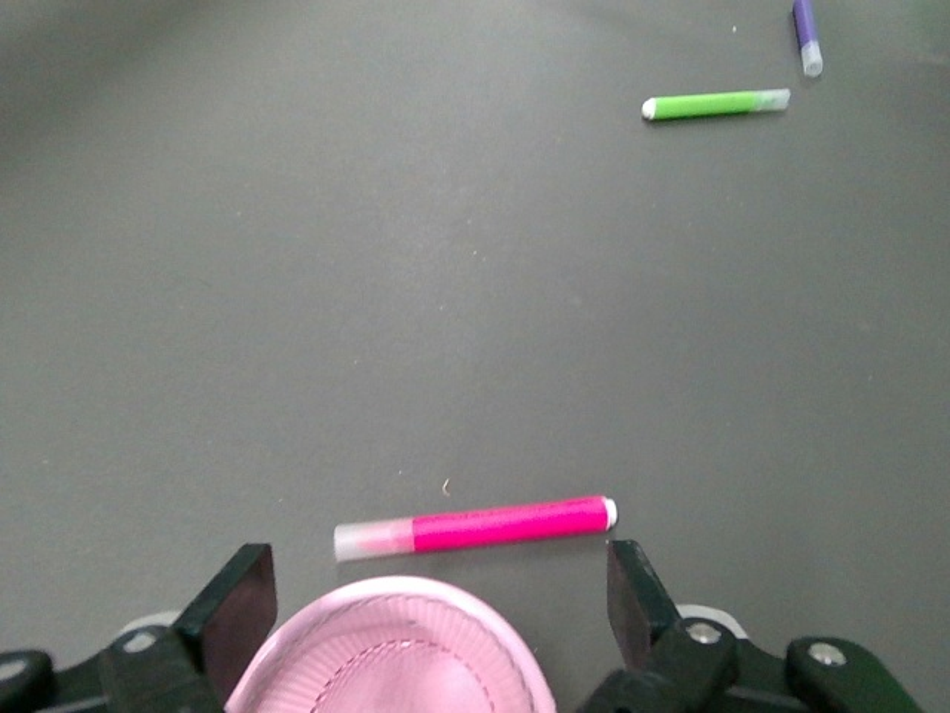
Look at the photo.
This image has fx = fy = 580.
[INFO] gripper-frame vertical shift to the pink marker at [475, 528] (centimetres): 2.4 down
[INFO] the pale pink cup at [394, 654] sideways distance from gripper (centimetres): 2.5 left
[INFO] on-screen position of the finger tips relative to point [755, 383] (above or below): below
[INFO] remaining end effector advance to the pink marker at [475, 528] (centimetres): 10.3
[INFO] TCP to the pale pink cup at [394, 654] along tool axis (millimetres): 64
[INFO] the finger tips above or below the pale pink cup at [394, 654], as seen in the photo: above
